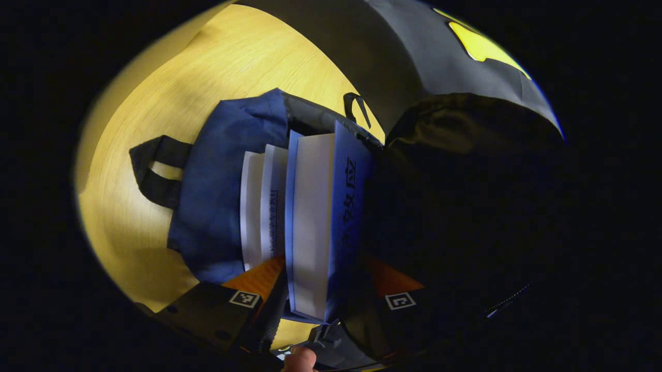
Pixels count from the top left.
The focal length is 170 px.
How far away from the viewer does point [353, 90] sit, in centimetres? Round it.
37 centimetres, roughly.
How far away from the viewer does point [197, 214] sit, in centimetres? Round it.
11 centimetres, roughly.
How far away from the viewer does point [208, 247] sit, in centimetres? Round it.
11 centimetres, roughly.
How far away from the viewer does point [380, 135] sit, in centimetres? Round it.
52 centimetres, roughly.
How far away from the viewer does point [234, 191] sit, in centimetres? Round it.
14 centimetres, roughly.
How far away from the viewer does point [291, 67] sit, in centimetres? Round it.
20 centimetres, roughly.
